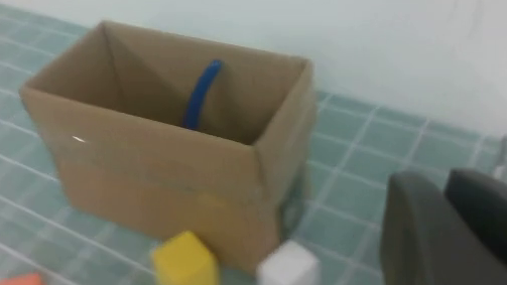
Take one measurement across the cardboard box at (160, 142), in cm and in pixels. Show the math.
Physical size ≈ 18.0 cm
Endpoints: (142, 231), (182, 36)
Size in pixels = √((182 - 142)² + (231 - 36)²) = 199 px
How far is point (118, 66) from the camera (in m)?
0.585
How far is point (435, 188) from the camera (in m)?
0.106
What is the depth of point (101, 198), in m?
0.554
